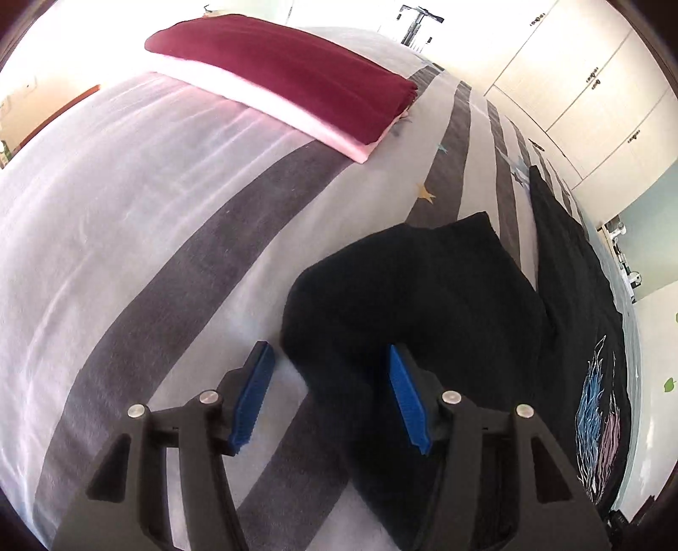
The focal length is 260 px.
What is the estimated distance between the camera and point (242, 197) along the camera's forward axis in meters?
0.133

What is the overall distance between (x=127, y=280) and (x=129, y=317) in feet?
0.062

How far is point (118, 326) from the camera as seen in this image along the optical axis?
3.53 inches

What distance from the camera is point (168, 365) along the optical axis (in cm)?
9.3

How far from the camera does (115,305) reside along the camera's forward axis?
9.2 centimetres

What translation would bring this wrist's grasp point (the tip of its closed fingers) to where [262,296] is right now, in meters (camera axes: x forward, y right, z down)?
(-0.012, -0.032, -0.025)

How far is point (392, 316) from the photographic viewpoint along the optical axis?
0.131 meters

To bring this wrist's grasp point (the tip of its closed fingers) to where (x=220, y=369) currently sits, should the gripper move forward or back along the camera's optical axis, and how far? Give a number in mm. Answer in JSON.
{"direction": "back", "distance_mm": 29}

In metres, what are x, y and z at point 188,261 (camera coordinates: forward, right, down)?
(0.112, -0.070, -0.007)

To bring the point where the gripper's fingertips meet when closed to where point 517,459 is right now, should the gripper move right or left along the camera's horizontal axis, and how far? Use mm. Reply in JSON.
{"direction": "right", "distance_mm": 50}

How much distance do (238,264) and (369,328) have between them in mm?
71

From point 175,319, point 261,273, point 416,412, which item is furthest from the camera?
point 261,273

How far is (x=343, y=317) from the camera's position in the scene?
122 millimetres

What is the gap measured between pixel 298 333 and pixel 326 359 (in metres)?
0.019

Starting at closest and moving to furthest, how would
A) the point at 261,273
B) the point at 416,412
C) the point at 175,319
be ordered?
the point at 416,412 → the point at 175,319 → the point at 261,273

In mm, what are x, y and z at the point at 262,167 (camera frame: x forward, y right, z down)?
(144, -42, -66)

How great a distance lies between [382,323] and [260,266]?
0.219ft

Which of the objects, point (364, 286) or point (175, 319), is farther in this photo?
point (364, 286)

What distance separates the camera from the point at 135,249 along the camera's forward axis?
0.341 feet

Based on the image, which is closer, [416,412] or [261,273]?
[416,412]

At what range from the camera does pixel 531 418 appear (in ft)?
0.175

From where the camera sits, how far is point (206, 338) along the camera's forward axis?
0.104 meters

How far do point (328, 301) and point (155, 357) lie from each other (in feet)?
0.282

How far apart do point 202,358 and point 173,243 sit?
59 mm

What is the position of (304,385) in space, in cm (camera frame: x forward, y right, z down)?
(11.8, -1.3, 5.3)

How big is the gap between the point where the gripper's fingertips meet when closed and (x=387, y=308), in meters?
0.034
